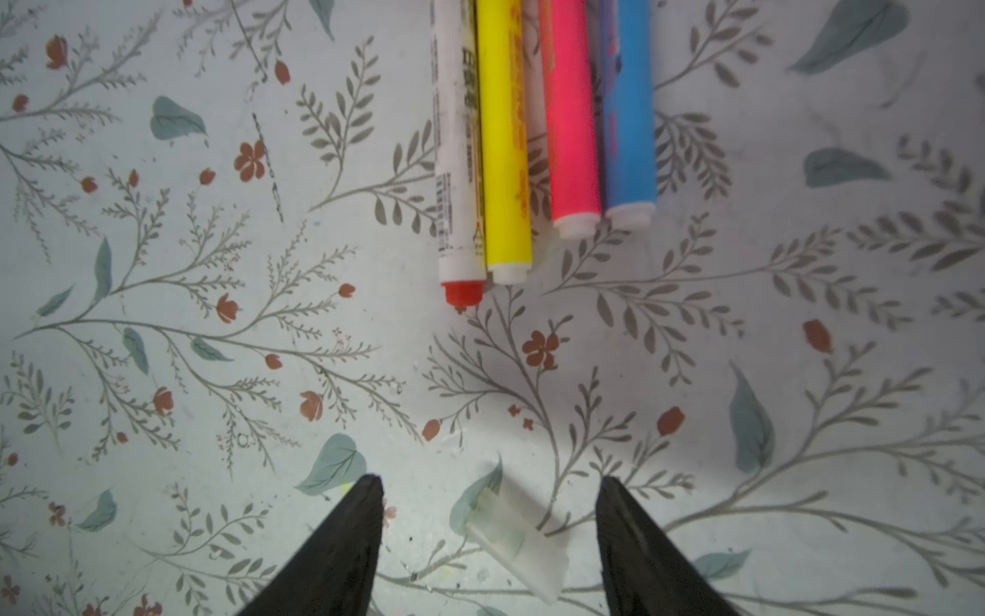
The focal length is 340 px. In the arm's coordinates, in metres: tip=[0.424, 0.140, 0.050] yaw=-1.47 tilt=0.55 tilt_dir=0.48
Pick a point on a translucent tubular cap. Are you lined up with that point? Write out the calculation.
Translucent tubular cap: at (512, 538)
Spot straight below the gripper: (504, 449)
Offset right in the picture: about 0.002 m
Offset up in the picture: about -0.030 m
Picture right, in the arm's axes = (cos(yaw), sin(yaw)) = (cos(-1.47), sin(-1.47)) = (0.101, -0.995)
Picture up, in the arm's axes = (-sin(yaw), cos(yaw)) = (0.995, 0.101)
Move = offset right * picture right + offset up * picture up = 0.002 * (0.101, -0.995) + (-0.030) * (0.995, 0.101) = (-0.030, -0.005) m
New position = tip + move = (0.424, 0.140) + (-0.030, -0.005) = (0.394, 0.135) m
Distance to move = sqrt((-0.030)^2 + (-0.005)^2) = 0.030 m
Lined up (within 0.02 m)? 0.030 >= 0.02, so no
